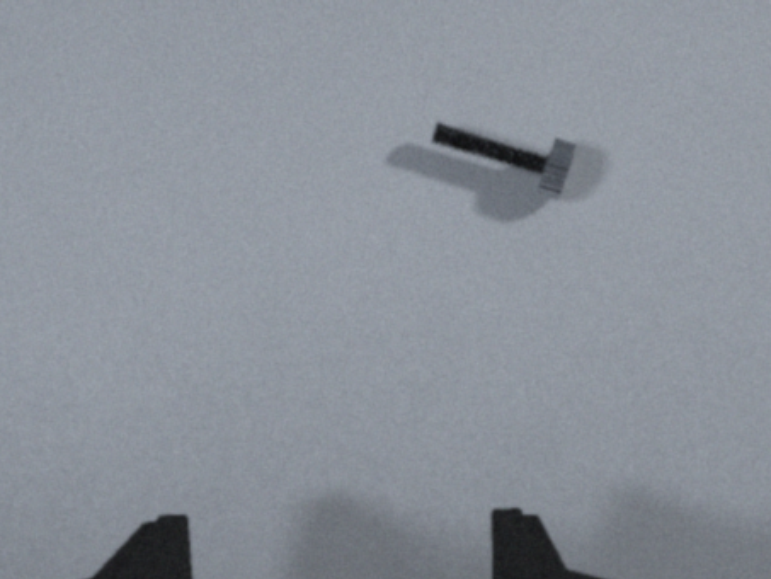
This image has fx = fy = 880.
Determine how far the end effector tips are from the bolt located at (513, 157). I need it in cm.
10.3 cm.
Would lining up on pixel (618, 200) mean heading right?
Yep.
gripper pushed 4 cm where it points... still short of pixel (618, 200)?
Yep.
